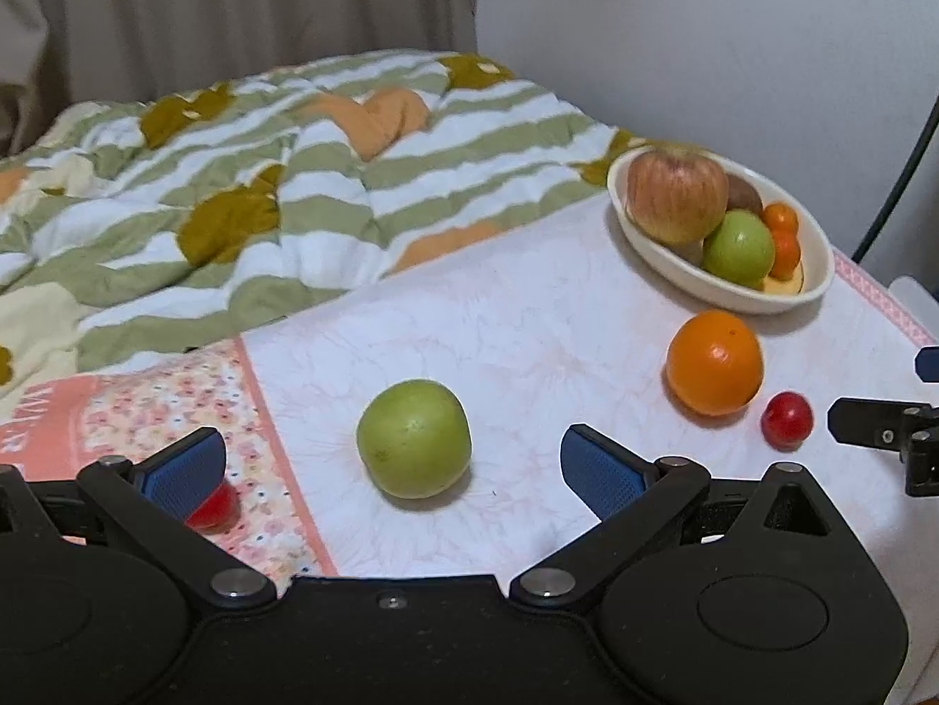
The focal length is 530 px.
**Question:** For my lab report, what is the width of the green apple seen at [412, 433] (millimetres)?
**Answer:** roughly 47mm

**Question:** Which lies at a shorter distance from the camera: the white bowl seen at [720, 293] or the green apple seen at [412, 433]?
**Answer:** the green apple

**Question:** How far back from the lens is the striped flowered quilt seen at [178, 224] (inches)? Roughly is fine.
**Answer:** Close to 27in.

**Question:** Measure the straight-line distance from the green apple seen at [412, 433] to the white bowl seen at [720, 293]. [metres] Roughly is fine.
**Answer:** roughly 0.23m

